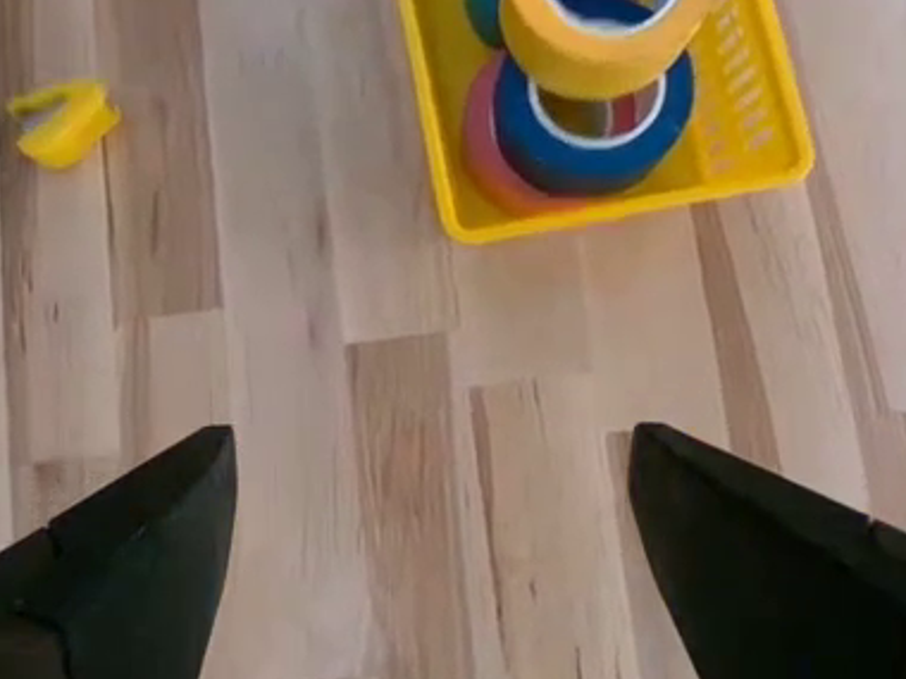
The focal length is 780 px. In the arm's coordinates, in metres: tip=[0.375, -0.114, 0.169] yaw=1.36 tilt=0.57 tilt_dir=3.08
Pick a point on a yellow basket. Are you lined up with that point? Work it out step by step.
Yellow basket: at (742, 153)
Going straight down, the gripper lands at: (444, 470)
Error right in the image: about 0.099 m
Error up in the image: about 0.102 m
Image right, in the arm's axes = (cos(yaw), sin(yaw)) = (cos(1.36), sin(1.36)) = (0.209, 0.978)
Image up, in the arm's axes = (-sin(yaw), cos(yaw)) = (-0.978, 0.209)
Move = error right * image right + error up * image up = 0.099 * (0.209, 0.978) + 0.102 * (-0.978, 0.209) = (-0.079, 0.118) m
Goal = tip + move = (0.375, -0.114) + (-0.079, 0.118) = (0.296, 0.004) m
Distance to move = sqrt((-0.079)^2 + 0.118^2) = 0.142 m
Lined up (within 0.02 m)? 0.142 >= 0.02, so no
